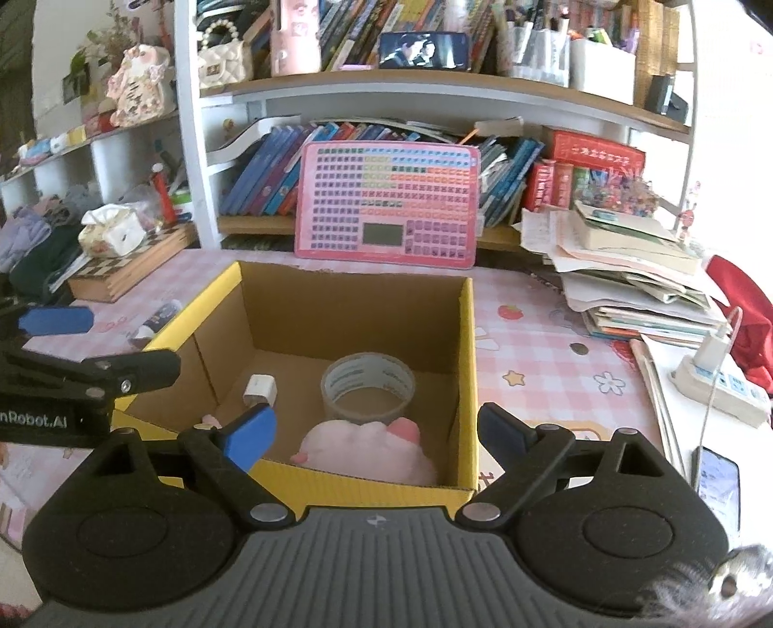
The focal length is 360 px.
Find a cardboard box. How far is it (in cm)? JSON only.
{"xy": [471, 363], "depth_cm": 21.7}
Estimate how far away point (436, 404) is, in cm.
34.0
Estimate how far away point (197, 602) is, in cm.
3.3
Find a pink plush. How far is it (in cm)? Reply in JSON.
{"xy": [367, 449], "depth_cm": 21.3}
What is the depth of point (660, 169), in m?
0.612
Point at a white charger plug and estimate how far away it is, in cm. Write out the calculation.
Position in the image: (261, 389)
Opposite edges: (244, 391), (277, 391)
Size in pixels = 277 − 244 = 33 px
Physical size ≈ 3.1 cm
Depth = focal length × physical size ÷ size in pixels = 360 × 3.1 ÷ 33 = 33.8 cm
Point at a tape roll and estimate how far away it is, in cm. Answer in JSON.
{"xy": [367, 375], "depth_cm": 34.6}
